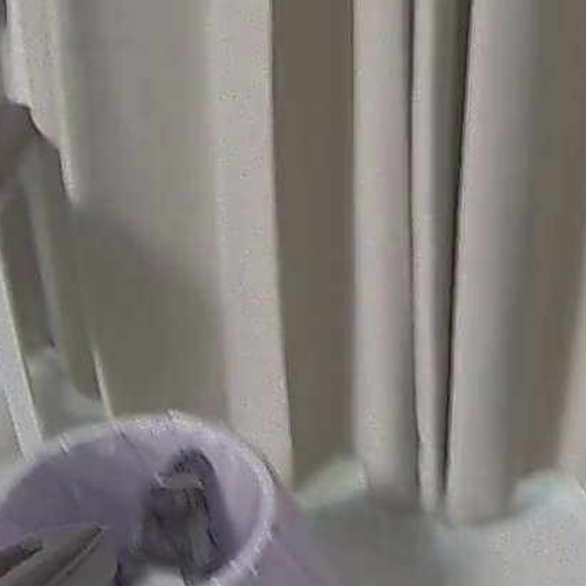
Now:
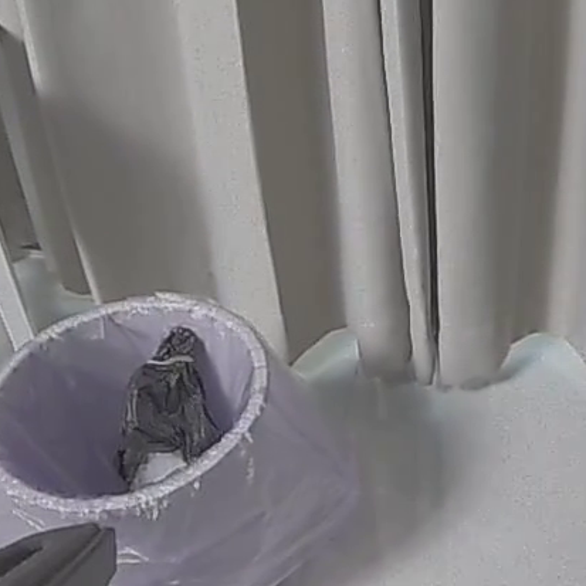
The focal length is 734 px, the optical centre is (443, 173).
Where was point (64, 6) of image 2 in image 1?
[102, 121]
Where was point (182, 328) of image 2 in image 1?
[192, 449]
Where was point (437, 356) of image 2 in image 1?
[445, 490]
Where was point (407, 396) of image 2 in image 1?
[412, 530]
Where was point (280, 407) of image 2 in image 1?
[283, 537]
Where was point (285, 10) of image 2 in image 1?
[318, 142]
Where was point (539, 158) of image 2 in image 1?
[558, 300]
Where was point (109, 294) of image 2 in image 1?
[121, 406]
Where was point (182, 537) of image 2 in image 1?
out of view
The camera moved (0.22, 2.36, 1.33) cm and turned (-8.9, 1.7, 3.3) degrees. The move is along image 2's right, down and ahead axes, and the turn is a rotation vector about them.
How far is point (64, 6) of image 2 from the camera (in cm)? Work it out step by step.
In image 1: (102, 121)
Lens distortion: too large to triangulate
Estimated depth ≈ 67.7 cm
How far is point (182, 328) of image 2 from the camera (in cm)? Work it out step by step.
In image 1: (192, 449)
Lens distortion: too large to triangulate
Estimated depth ≈ 62.7 cm
